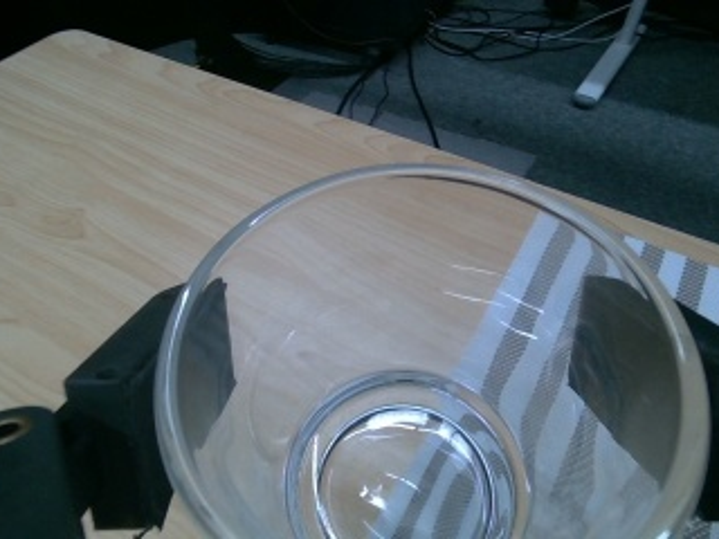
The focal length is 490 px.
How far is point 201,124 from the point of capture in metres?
0.377

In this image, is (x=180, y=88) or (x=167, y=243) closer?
(x=167, y=243)

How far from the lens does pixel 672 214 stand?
47.21 inches

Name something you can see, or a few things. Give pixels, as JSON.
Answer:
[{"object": "clear glass tumbler", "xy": [434, 371]}]

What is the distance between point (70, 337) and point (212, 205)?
0.115 m

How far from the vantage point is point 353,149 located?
35.0cm

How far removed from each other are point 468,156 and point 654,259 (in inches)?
44.91

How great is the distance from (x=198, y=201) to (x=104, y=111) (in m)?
0.148

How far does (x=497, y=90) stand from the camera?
60.71 inches

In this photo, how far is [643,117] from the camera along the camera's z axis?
1.430 m

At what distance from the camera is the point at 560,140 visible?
138.3cm

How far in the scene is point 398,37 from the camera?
5.253 ft

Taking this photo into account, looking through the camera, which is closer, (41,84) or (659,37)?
(41,84)

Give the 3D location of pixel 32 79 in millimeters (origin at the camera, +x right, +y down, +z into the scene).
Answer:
(-289, -168, 429)

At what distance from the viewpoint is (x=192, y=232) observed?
307 mm

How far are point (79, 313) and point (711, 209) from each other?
4.575 feet

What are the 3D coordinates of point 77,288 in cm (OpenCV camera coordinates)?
(-16.5, 1.1, 28.4)

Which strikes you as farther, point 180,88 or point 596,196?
point 596,196
